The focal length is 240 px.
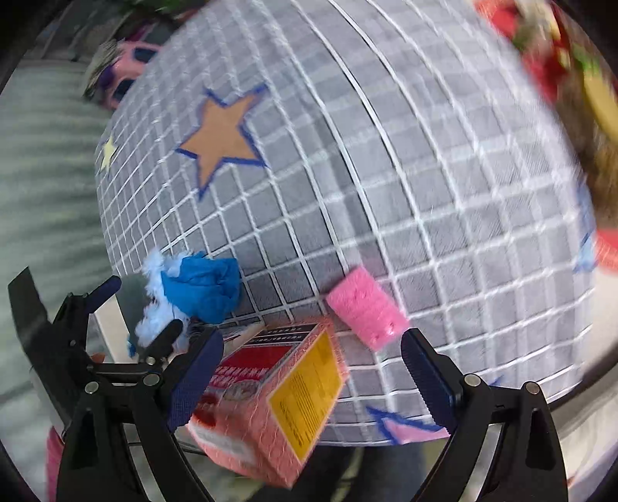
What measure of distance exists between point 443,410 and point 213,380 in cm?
14.9

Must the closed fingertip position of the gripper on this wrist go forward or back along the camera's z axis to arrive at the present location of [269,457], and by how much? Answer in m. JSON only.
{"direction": "back", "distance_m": 0.024}

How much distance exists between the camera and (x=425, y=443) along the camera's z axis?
0.230 m

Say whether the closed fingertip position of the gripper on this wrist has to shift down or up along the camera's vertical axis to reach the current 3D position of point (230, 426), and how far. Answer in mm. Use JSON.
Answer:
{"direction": "down", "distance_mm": 53}

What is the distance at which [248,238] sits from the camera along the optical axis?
0.807 feet

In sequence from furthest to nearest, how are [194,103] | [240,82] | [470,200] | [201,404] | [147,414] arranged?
[194,103], [240,82], [470,200], [201,404], [147,414]

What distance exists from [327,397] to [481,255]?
18.1 cm

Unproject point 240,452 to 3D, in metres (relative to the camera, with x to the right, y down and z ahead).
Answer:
(-0.042, 0.111, 0.103)

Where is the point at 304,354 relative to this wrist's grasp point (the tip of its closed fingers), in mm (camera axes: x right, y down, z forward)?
(-7, 33, 45)

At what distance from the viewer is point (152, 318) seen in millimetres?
216

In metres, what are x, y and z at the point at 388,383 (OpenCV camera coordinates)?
(0.080, 0.124, 0.217)

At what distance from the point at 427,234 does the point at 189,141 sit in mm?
301

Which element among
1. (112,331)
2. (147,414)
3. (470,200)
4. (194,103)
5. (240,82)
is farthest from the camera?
(112,331)

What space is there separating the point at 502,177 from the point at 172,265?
0.350 metres

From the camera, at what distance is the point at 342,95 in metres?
0.178

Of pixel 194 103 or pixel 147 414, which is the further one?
pixel 194 103

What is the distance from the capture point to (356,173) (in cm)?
19.2

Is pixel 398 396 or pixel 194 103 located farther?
pixel 194 103

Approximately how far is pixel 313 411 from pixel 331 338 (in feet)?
0.257

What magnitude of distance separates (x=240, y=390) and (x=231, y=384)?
1.3cm

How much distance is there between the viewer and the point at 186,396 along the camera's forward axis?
7.1 cm

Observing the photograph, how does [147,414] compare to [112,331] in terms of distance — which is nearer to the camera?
[147,414]

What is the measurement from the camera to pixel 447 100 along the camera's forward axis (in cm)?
14.5

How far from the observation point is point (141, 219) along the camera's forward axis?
0.324 meters

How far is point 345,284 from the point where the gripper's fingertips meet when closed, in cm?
7.4

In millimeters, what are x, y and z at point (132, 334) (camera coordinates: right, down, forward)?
(-236, 93, 238)

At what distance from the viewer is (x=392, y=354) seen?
0.212 metres
